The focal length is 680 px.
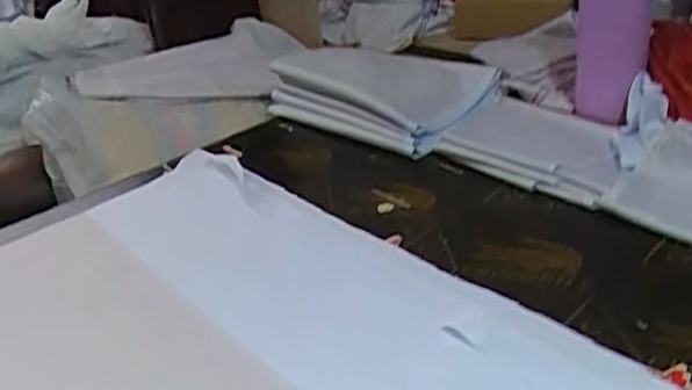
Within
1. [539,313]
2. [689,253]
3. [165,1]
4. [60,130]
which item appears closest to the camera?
[539,313]

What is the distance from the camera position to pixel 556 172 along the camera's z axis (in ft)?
2.56

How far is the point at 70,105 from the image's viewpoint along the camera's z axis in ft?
3.44

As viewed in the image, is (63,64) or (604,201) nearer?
(604,201)

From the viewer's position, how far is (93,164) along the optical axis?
1.04 m

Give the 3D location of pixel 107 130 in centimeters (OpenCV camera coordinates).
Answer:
(-38.4, -10.4, 108.7)

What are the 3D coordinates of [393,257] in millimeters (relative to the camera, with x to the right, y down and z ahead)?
(51, 67, 734)

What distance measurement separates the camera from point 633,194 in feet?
2.54

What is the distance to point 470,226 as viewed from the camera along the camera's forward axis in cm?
77.3

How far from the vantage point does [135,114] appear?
43.13 inches

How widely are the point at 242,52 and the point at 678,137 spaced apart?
69.9cm

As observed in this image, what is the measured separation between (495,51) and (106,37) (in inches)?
30.47

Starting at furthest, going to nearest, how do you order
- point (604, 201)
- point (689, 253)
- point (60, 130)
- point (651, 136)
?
point (60, 130), point (651, 136), point (604, 201), point (689, 253)

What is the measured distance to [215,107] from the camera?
3.776 ft

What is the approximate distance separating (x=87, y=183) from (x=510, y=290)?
67.4 centimetres

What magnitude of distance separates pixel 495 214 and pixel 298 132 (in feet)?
1.17

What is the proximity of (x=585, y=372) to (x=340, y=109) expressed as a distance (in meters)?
0.55

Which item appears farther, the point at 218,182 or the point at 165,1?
the point at 165,1

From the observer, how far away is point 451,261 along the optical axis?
2.246 ft

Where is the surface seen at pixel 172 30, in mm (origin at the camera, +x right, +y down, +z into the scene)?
(-323, -306, 1257)

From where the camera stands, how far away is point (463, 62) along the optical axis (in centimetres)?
105.3

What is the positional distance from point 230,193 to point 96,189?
25.6 centimetres

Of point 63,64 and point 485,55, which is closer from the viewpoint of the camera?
point 485,55
